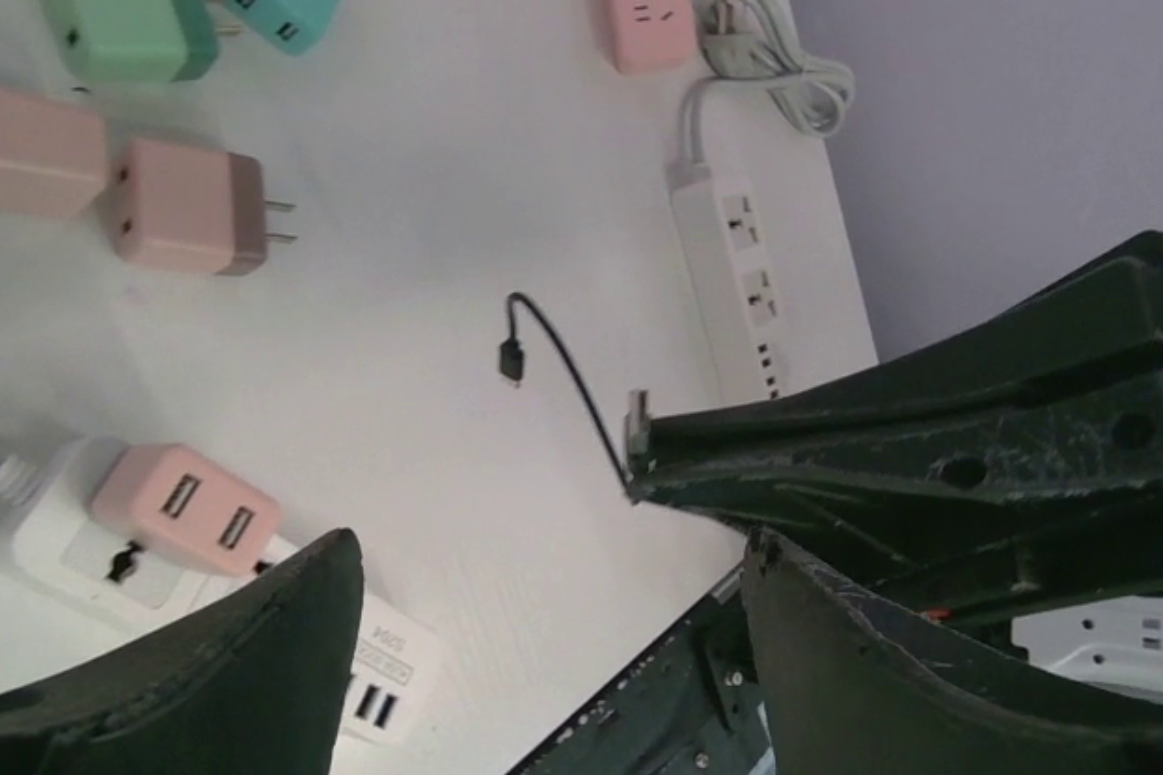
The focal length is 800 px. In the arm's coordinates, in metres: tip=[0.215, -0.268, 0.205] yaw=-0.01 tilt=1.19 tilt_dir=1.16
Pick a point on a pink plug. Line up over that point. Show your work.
Pink plug: at (645, 47)
Going straight down, the gripper lands at: (175, 555)
Offset right in the picture ≈ 0.230 m
Offset up in the picture ≈ 0.293 m
Picture right, in the arm's axes = (cos(yaw), sin(yaw)) = (cos(-0.01), sin(-0.01)) = (1.000, -0.010)
Picture up, in the arm's axes = (-sin(yaw), cos(yaw)) = (0.010, 1.000)
Move = offset right · picture right + offset up · picture up = 0.230 · (1.000, -0.010) + 0.293 · (0.010, 1.000) = (0.233, 0.291) m
Target = tip + move = (0.215, -0.268) + (0.233, 0.291) = (0.448, 0.023) m
Length of the move = √(0.233² + 0.291²) = 0.373 m
Lined up before the move (within 0.02 m)? 0.373 ≥ 0.02, so no
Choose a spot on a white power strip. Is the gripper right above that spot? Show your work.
White power strip: at (716, 224)
Going straight down, the gripper lands at: (175, 555)
Offset right in the picture ≈ 0.296 m
Offset up in the picture ≈ 0.205 m
Picture right, in the arm's axes = (cos(yaw), sin(yaw)) = (cos(-0.01), sin(-0.01)) = (1.000, -0.010)
Picture up, in the arm's axes = (-sin(yaw), cos(yaw)) = (0.010, 1.000)
Move = offset right · picture right + offset up · picture up = 0.296 · (1.000, -0.010) + 0.205 · (0.010, 1.000) = (0.298, 0.202) m
Target = tip + move = (0.215, -0.268) + (0.298, 0.202) = (0.513, -0.066) m
Length of the move = √(0.298² + 0.202²) = 0.360 m
Lined up (within 0.02 m)? 0.360 ≥ 0.02, so no
